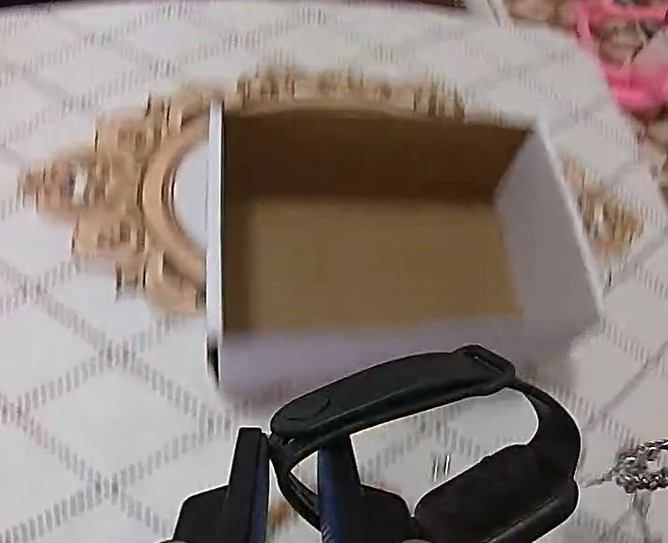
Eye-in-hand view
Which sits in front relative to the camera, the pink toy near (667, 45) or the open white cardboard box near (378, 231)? Looks like the open white cardboard box.
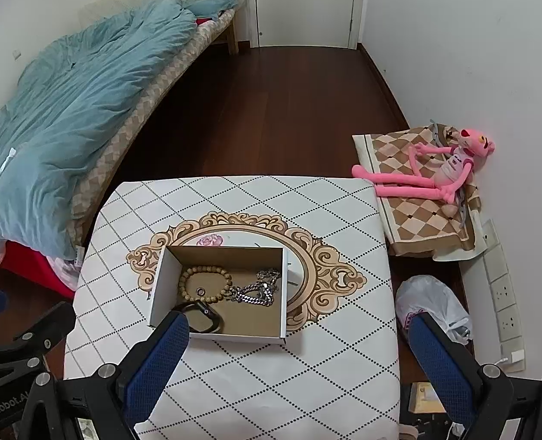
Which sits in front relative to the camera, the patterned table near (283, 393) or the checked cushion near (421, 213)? Looks like the patterned table.
